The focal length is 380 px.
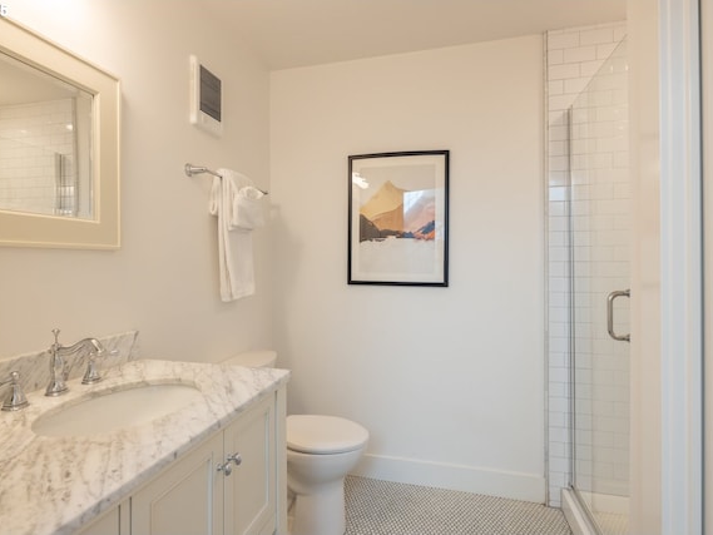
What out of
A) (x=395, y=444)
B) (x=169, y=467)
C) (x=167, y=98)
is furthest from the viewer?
(x=395, y=444)

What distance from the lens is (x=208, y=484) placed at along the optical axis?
0.87m

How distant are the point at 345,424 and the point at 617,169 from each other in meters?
1.66

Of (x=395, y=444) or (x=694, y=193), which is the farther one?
(x=395, y=444)

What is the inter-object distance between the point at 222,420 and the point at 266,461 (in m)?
0.33

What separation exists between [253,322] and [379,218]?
3.05 feet

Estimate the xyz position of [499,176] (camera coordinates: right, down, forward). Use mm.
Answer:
(766, -491, 2052)

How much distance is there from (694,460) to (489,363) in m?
1.20

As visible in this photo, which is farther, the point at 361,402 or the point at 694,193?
the point at 361,402

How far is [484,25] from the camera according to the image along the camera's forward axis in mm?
1920

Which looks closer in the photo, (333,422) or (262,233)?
(333,422)

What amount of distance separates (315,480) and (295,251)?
1.26 meters

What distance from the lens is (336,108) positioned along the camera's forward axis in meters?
2.28

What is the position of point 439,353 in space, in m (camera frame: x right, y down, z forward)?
(0.46, 0.48, 2.13)

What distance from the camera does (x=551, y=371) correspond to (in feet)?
6.48

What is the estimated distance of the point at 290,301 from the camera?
2.36 metres

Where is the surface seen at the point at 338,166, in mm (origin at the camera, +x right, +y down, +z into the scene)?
(-105, -607, 2276)

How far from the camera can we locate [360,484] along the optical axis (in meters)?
2.13

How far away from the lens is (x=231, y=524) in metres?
0.94

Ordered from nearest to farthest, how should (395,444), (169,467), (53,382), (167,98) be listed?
(169,467)
(53,382)
(167,98)
(395,444)

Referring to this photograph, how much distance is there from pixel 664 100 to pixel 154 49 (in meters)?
1.67

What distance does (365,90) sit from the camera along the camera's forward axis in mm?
2231

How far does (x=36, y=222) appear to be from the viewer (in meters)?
1.03
